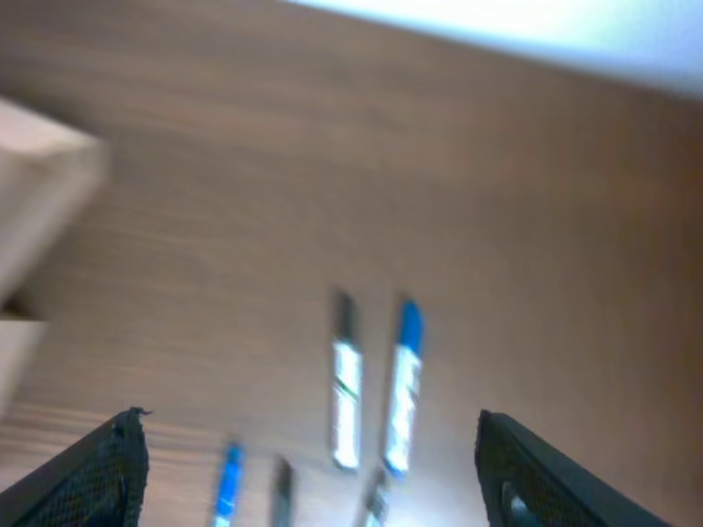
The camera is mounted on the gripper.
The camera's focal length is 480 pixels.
Seen from the camera, of the point at x=169, y=470 and the point at x=495, y=391 the further one is the point at x=495, y=391.
The point at x=440, y=403 has a depth from the camera of 42.3 centimeters.
Seen from the camera, of the point at x=84, y=214 and the point at x=649, y=150 the further one is the point at x=649, y=150.
The point at x=440, y=403 and the point at x=495, y=391 are 5.4 centimeters apart.
The distance separating the point at x=196, y=79 and the point at x=169, y=470 is roughly 33.0 centimeters.
Measured point to point, the point at x=623, y=457 and the point at x=84, y=214 are 52.6 centimeters apart.
The depth of the point at x=196, y=79 is 40.9 centimeters.
